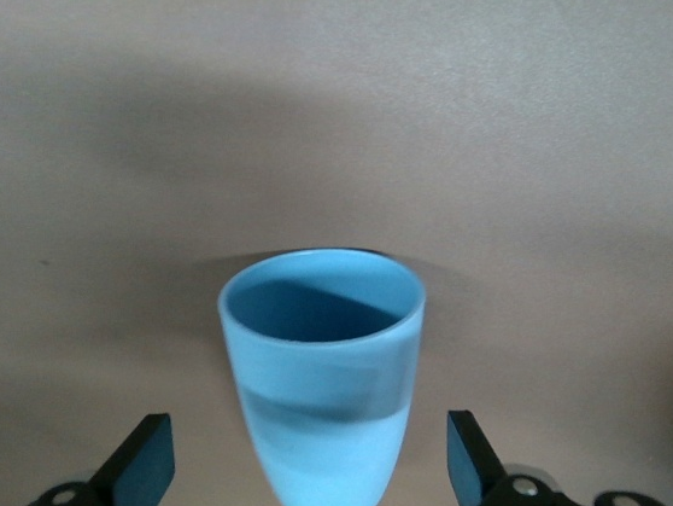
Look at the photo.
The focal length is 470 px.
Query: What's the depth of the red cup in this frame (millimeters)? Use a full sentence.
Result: This photo doesn't show any red cup.
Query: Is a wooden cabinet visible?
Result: no
